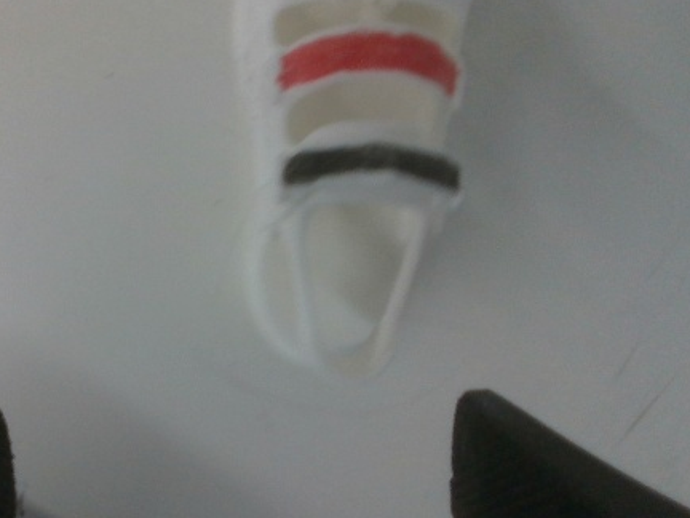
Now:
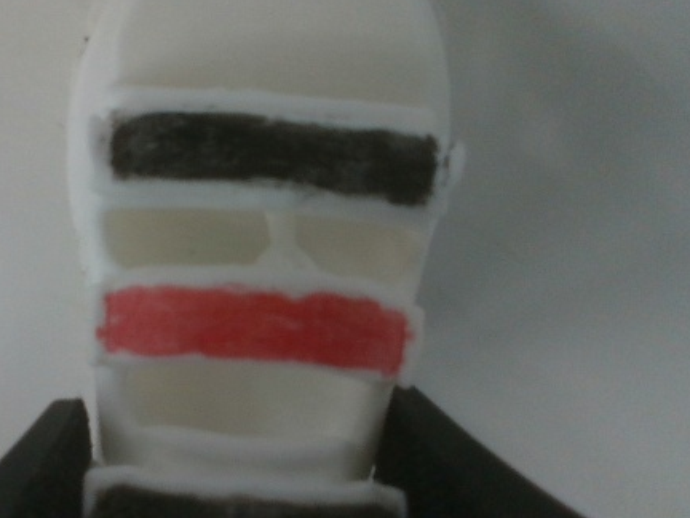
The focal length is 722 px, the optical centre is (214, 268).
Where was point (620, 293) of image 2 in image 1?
[555, 142]
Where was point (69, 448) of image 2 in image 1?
on the gripper
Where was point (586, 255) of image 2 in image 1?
[531, 114]
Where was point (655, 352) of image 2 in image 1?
[582, 187]
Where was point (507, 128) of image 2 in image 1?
[475, 26]
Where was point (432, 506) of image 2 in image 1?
on the gripper
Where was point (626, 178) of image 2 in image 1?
[552, 60]
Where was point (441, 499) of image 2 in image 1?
on the gripper
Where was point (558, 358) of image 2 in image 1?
[517, 191]
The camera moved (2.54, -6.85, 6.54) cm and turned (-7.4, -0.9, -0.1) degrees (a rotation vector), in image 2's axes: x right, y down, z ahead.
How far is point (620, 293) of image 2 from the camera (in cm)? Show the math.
Match in image 1: (555, 142)
Lens distortion: small
Without the rotation = (555, 142) rotated by (7.4, 0.9, 0.1) degrees = (580, 42)
Parallax in y = 42 - 293 = -251 px
Pixels from centre = 42 - 268 = -226 px
Depth = (focal length * move down - pixels from centre * move ahead) / parallax = (722 * (-6.85) - (-226) * 6.54) / (-251) = (-4945.7 - (-1478.04)) / (-251) = -3467.66 / (-251) = 13.8 cm
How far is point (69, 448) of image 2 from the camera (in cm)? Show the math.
Match in image 1: it moves with the camera, so can't triangulate
Depth by eye ~ 10.4 cm
